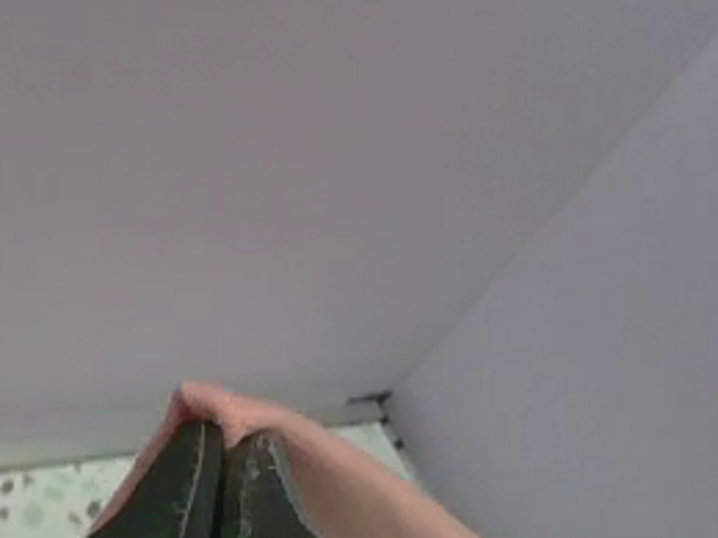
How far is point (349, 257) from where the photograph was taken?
85.9 cm

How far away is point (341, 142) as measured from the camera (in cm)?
73.3

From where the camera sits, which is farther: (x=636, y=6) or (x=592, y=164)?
(x=592, y=164)

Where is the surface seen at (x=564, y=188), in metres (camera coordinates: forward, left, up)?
(0.962, -0.179, 0.071)

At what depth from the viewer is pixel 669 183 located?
3.026ft

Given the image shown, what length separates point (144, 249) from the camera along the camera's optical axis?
2.333 ft

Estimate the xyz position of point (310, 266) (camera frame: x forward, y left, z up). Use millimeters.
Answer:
(839, 39, 2)

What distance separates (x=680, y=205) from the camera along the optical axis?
0.917 meters

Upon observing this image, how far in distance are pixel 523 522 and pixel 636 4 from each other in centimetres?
48.5

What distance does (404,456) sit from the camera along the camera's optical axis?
3.498ft

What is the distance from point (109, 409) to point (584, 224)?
446 millimetres

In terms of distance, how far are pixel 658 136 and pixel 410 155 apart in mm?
258

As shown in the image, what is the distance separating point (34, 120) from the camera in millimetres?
570

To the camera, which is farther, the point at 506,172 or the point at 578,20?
the point at 506,172

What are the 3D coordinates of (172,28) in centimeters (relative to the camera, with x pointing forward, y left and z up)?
(57.3, 10.1, 12.9)

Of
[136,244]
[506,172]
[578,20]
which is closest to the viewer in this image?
[136,244]

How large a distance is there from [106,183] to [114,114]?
55mm

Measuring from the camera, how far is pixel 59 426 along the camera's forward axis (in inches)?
32.22

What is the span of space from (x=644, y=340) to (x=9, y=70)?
0.603 m

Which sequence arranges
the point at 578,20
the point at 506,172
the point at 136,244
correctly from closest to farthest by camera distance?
1. the point at 136,244
2. the point at 578,20
3. the point at 506,172

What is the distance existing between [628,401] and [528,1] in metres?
0.388

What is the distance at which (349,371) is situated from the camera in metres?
1.027
